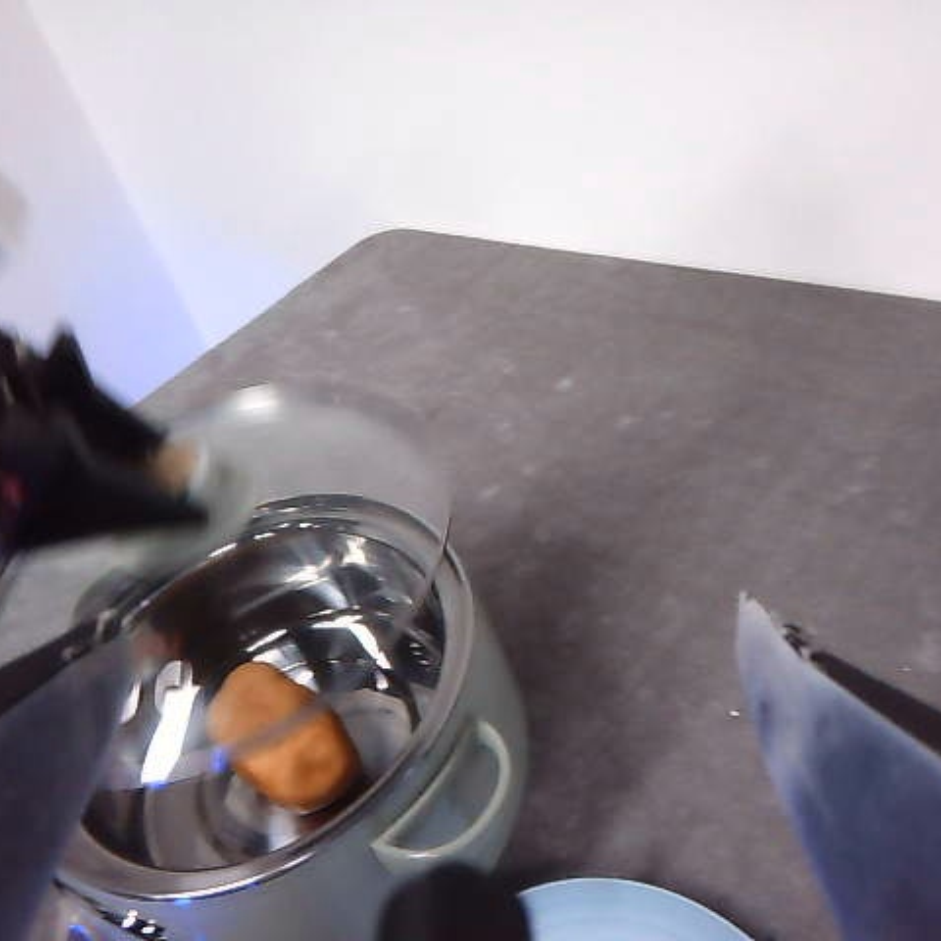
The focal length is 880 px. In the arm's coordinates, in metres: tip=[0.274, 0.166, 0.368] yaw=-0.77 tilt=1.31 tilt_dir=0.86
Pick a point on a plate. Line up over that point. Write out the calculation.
Plate: at (571, 910)
Spot straight below the gripper: below the image
Gap right in the image ~ -0.003 m
Gap up in the image ~ 0.127 m
Image right, in the arm's axes = (cos(yaw), sin(yaw)) = (cos(-0.77), sin(-0.77)) = (0.718, -0.696)
Image up, in the arm's axes = (-sin(yaw), cos(yaw)) = (0.696, 0.718)
Move = gap right * image right + gap up * image up = -0.003 * (0.718, -0.696) + 0.127 * (0.696, 0.718) = (0.086, 0.093) m
Goal = tip + move = (0.274, 0.166) + (0.086, 0.093) = (0.360, 0.259) m
Length of the move = sqrt(0.086**2 + 0.093**2) = 0.127 m
Lined up to begin with (within 0.02 m)? 0.127 >= 0.02, so no
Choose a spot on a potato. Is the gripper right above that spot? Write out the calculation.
Potato: at (304, 769)
Spot straight below the gripper: below the image
Gap right in the image ~ -0.122 m
Gap up in the image ~ 0.174 m
Image right, in the arm's axes = (cos(yaw), sin(yaw)) = (cos(-0.77), sin(-0.77)) = (0.718, -0.696)
Image up, in the arm's axes = (-sin(yaw), cos(yaw)) = (0.696, 0.718)
Move = gap right * image right + gap up * image up = -0.122 * (0.718, -0.696) + 0.174 * (0.696, 0.718) = (0.034, 0.210) m
Goal = tip + move = (0.274, 0.166) + (0.034, 0.210) = (0.308, 0.376) m
Length of the move = sqrt(0.034**2 + 0.210**2) = 0.213 m
Lined up (within 0.02 m)? 0.213 >= 0.02, so no
